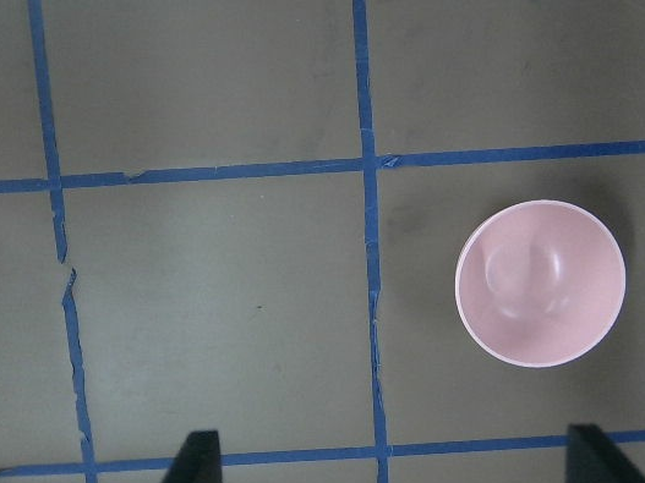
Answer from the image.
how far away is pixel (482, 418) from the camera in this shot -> 46.2 centimeters
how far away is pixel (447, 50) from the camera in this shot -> 41.9 centimeters
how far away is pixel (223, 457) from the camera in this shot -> 47.4 centimeters
